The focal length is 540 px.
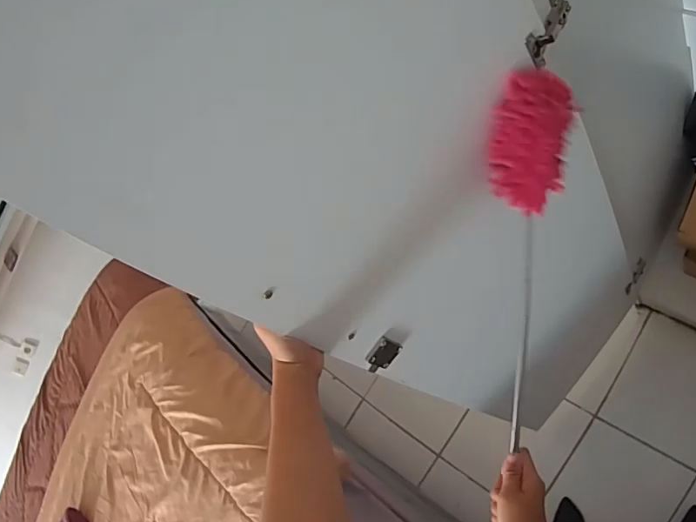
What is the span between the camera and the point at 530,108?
0.466 metres

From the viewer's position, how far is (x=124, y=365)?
4.041ft

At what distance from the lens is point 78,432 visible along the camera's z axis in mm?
1277

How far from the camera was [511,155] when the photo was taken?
0.486 metres

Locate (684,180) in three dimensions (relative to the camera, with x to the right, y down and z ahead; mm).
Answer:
(753, -182, 1022)

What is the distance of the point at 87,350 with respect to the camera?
1.426 meters

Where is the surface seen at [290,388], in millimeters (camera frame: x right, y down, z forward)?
(-54, 117, 482)

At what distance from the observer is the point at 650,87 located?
74.7 cm

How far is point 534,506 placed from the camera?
489 millimetres

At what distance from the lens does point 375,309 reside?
0.548m

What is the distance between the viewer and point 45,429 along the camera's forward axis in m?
1.474
